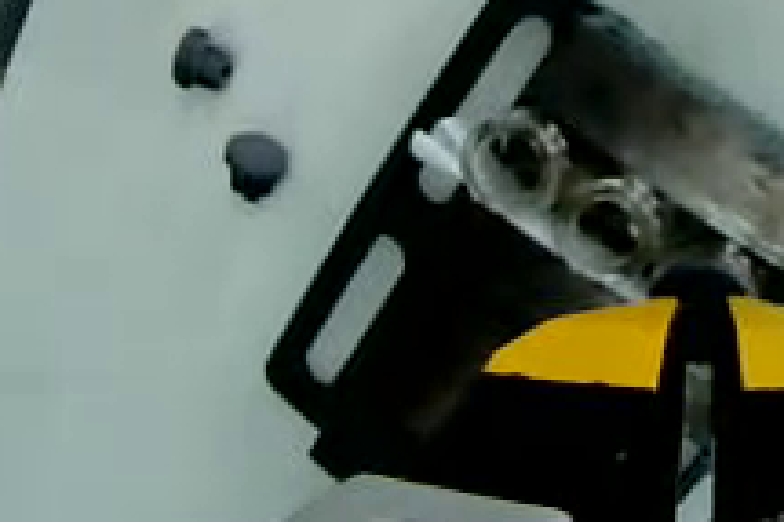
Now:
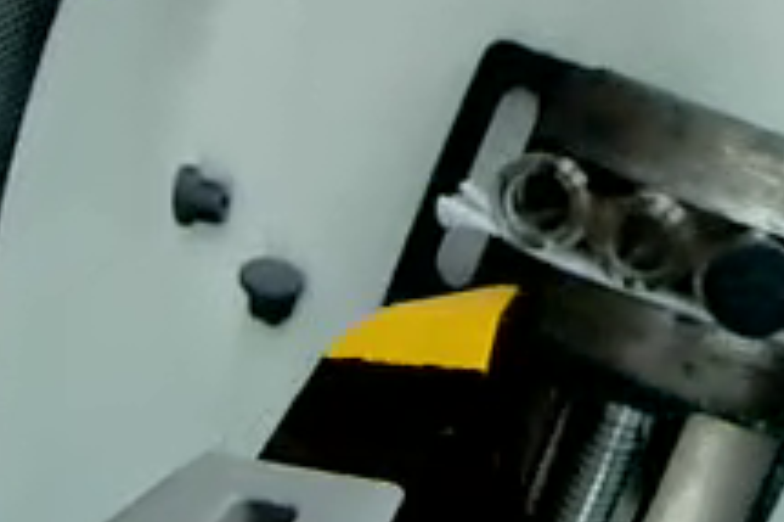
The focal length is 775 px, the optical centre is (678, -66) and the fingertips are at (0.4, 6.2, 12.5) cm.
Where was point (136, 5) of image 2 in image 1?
out of view
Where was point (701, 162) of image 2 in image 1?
[691, 157]
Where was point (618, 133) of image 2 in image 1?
[615, 104]
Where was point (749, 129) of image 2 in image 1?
[753, 129]
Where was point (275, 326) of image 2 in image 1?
[253, 203]
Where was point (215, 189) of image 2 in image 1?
[219, 56]
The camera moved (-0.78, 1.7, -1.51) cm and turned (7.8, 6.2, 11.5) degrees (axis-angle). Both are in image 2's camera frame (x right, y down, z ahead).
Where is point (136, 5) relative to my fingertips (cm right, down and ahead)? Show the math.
In image 1: out of view, so can't triangulate
Depth ≈ 21.3 cm
Right of the camera ≈ -18.2 cm
Down from the camera ≈ 2.4 cm
From the fingertips = (right, down, depth) − fingertips = (-18.2, 2.4, 21.3) − (0.4, 6.2, 12.5) = (-18.6, -3.8, 8.8) cm
Would closing now pinch that exact spot? no
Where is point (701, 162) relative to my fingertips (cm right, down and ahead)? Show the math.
In image 1: (691, 157)
Lens distortion: small
Corrected for the turn = (691, 157) rotated by (-7.8, -6.2, -11.5) degrees = (663, 277)
Shift in y = 277 − 162 = 115 px
Pixels from centre = 277 − (-66) = 343 px
Depth = (focal length × move down − pixels from centre × move ahead) ÷ shift = (775 × 1.7 − 343 × (-1.51)) ÷ 115 = (1317.5 − (-517.93)) ÷ 115 = 1835.43 ÷ 115 = 16.0 cm
Right of the camera = (x − centre x) × depth ÷ focal length = (701 − 678) × 16.0 ÷ 775 = 0.5 cm
Down from the camera = (y − centre y) × depth ÷ focal length = (162 − (-66)) × 16.0 ÷ 775 = 4.7 cm
From the fingertips = (right, down, depth) − fingertips = (0.5, 4.7, 16.0) − (0.4, 6.2, 12.5) = (0.1, -1.5, 3.5) cm
Would closing now pinch that exact spot? no
